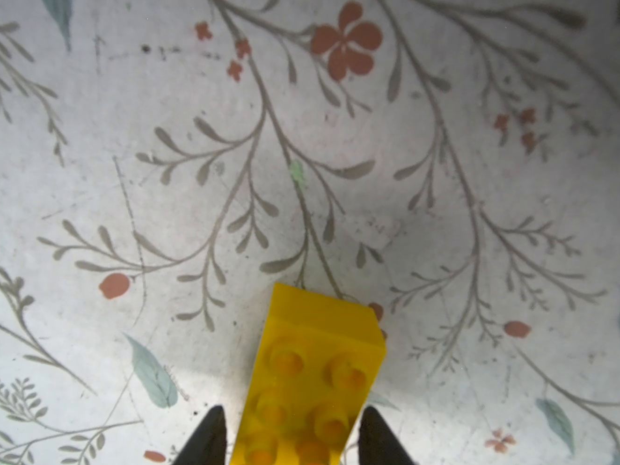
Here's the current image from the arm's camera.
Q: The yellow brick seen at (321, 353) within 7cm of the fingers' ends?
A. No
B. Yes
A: B. Yes
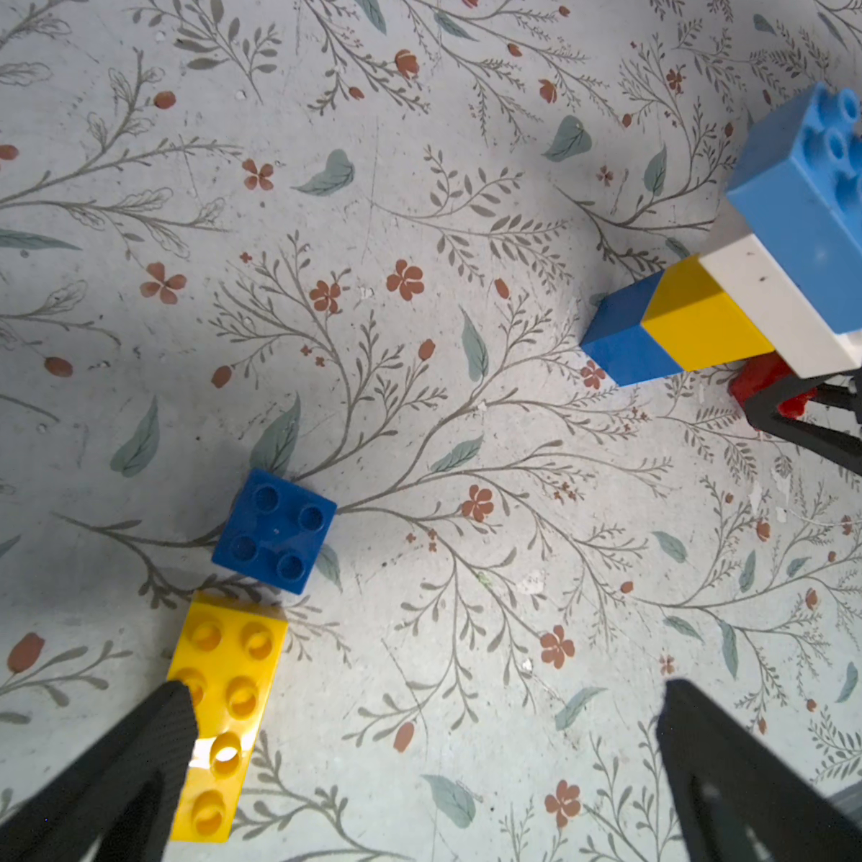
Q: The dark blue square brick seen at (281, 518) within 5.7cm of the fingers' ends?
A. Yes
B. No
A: B. No
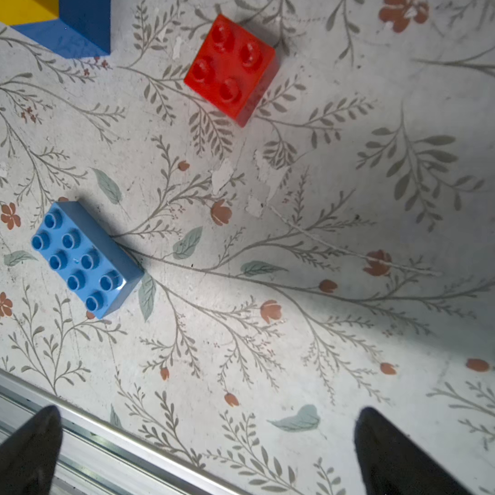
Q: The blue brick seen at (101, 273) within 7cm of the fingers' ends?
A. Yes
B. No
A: B. No
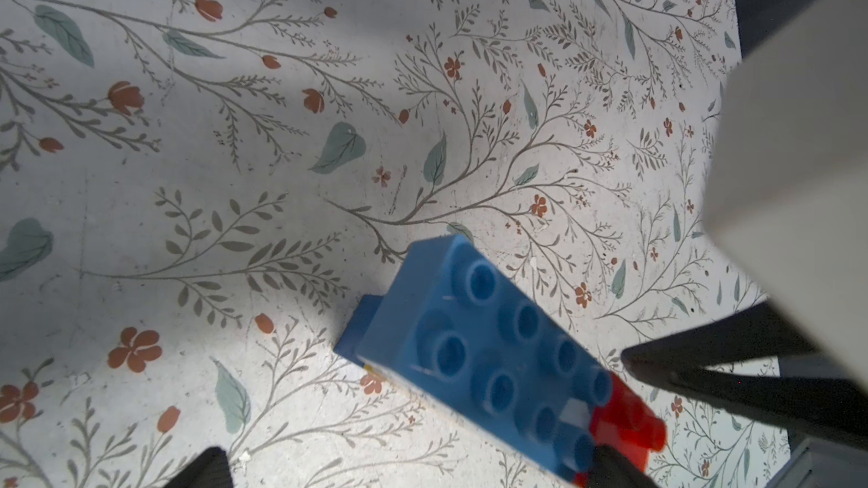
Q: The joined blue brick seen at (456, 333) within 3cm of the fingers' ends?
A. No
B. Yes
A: A. No
